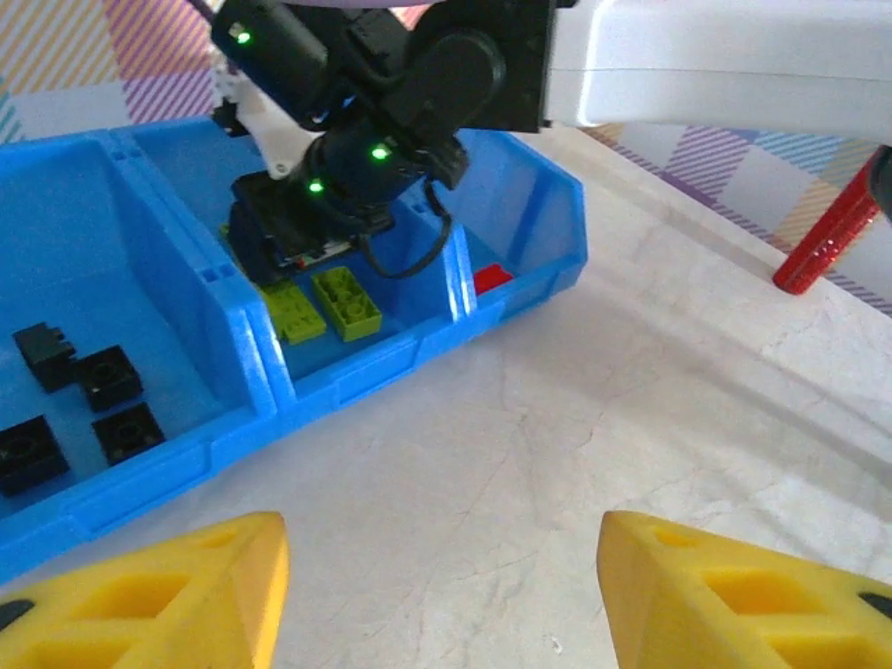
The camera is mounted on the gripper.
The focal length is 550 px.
The lime-green lego @ (351, 310) lies roughly 35.6 cm from the fingertips.
